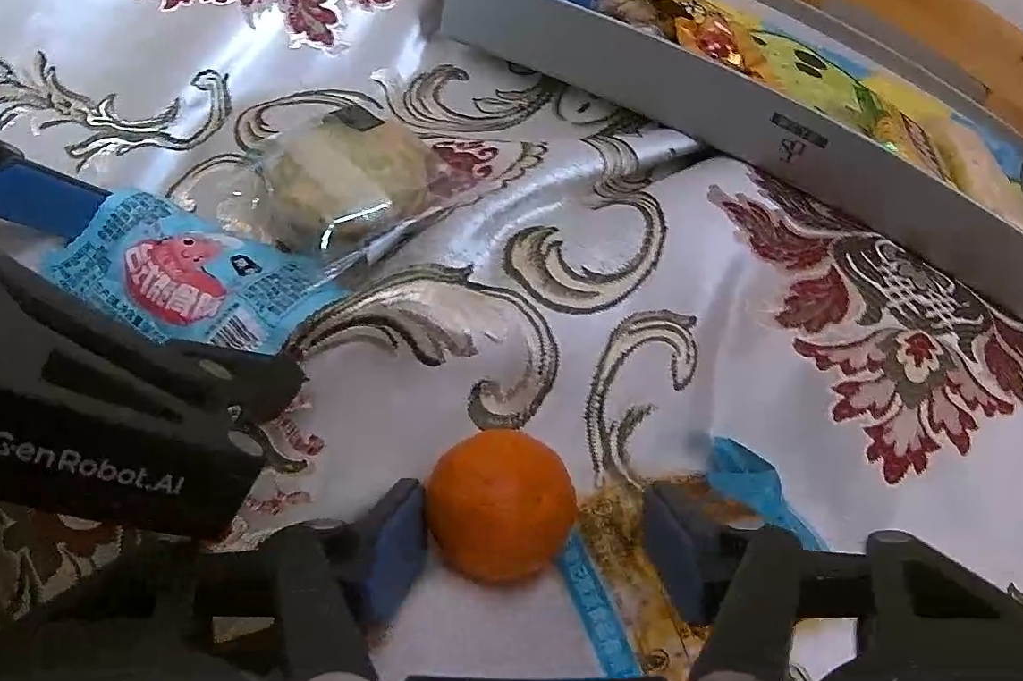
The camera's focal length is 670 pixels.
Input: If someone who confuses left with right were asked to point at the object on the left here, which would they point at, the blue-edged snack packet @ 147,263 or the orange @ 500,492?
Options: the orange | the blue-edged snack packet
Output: the orange
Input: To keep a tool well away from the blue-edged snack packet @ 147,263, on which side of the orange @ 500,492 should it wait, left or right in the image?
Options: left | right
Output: right
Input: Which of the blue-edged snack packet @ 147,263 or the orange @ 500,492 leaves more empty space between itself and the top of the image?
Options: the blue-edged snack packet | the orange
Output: the orange
